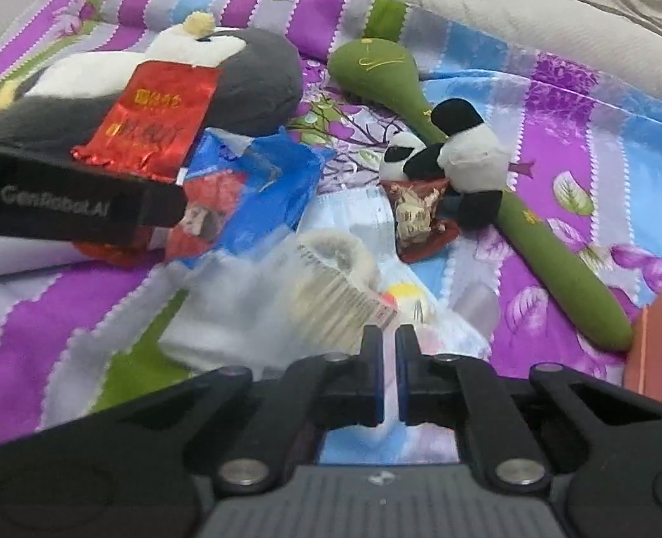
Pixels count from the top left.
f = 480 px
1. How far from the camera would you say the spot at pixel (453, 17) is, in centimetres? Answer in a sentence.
Along the camera's viewing axis, the spot at pixel (453, 17) is 51.3cm out.
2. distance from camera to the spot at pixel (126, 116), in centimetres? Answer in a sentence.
The distance from the camera to the spot at pixel (126, 116) comes out to 21.0cm.
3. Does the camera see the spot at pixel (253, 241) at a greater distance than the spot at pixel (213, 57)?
no
